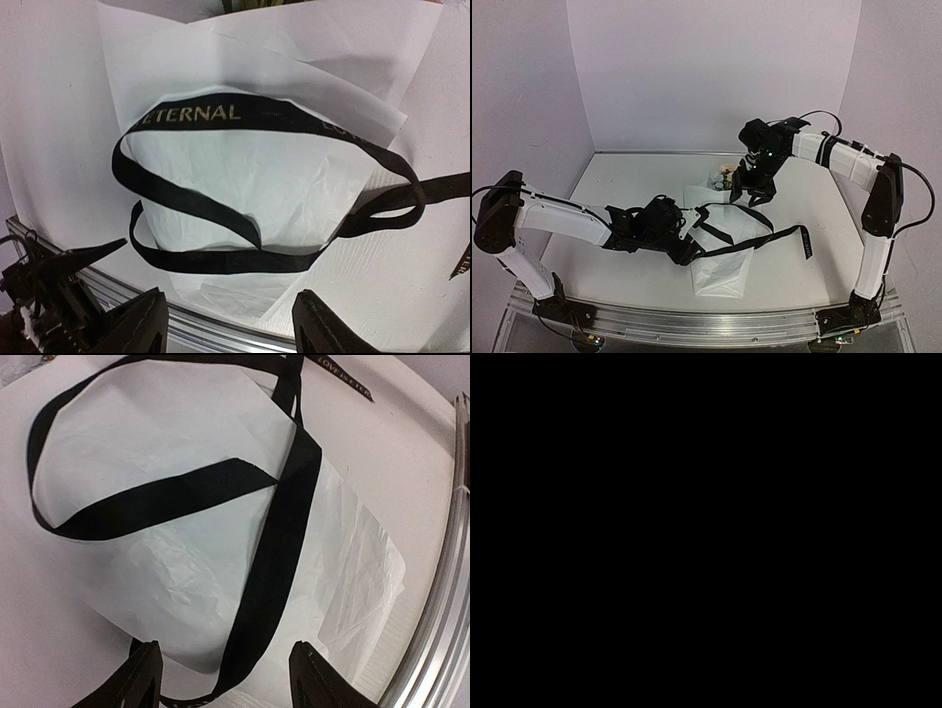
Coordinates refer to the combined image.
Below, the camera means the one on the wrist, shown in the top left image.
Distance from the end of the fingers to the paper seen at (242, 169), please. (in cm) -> 10.8
